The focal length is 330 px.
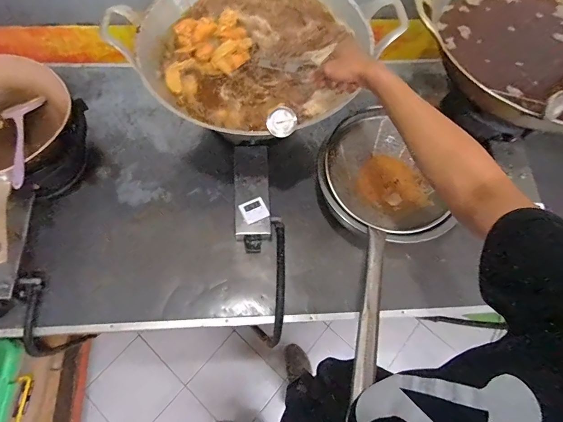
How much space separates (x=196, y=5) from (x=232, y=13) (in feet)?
0.398

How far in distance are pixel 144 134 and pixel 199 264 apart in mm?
415

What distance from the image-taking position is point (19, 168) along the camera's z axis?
59.9 centimetres

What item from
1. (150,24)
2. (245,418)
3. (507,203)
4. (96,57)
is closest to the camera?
(507,203)

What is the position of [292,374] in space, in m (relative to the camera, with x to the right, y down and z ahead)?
(0.041, 0.693, 1.412)

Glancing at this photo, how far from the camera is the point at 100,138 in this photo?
34.62 inches

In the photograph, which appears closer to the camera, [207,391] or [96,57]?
[96,57]

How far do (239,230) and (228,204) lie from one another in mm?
113

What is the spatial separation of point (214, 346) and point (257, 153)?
946mm

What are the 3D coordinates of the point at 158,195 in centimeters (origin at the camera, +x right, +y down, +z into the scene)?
(-32.2, -4.1, 84.2)

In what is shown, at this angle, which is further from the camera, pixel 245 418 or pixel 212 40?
pixel 245 418

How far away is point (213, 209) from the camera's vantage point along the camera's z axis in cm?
85.5

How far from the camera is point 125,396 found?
1.341 meters

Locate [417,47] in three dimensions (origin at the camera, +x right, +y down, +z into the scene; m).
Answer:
(0.476, -0.582, 1.220)

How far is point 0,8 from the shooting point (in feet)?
3.040

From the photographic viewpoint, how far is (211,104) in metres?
0.695

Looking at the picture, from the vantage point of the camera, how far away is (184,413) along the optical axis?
1.323 metres

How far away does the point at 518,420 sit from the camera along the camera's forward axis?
25.1cm

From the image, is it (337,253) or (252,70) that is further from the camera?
(337,253)

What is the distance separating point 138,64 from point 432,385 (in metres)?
0.721

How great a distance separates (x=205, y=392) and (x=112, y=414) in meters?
0.376

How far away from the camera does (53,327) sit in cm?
69.9

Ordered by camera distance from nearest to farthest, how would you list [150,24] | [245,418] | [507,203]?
[507,203] < [150,24] < [245,418]
